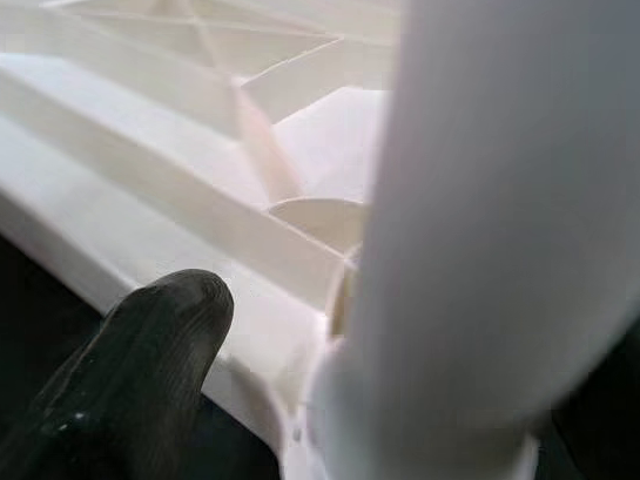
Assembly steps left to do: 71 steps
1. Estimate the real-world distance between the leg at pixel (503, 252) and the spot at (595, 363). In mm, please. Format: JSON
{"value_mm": 28}
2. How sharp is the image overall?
Somewhat blurry and soft
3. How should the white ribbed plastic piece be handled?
Hold it gently but firmly, and avoid bending its thin ribs.
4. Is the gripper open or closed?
Only one dark finger is clearly visible, so it's hard to tell whether the gripper is open or closed.
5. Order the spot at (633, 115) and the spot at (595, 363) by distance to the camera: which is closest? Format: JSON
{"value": "spot at (633, 115)"}
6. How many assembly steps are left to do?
There are 71 steps left to do.
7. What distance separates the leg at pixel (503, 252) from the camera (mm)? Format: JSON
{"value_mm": 51}
